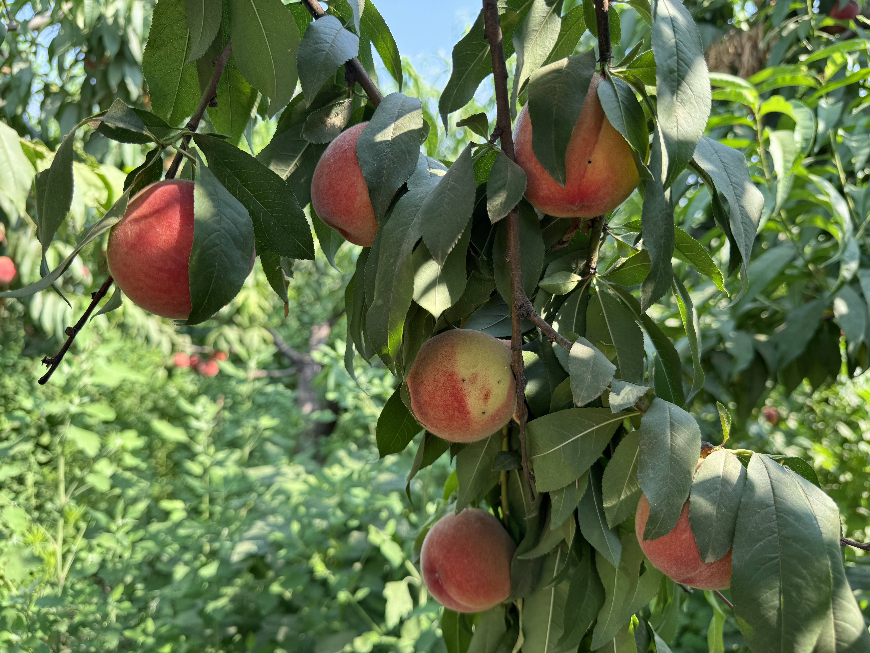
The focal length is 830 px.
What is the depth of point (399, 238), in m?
0.454
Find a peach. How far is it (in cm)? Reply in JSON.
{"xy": [583, 165], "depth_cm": 46.2}
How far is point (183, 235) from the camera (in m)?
0.473
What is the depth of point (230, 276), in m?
0.448
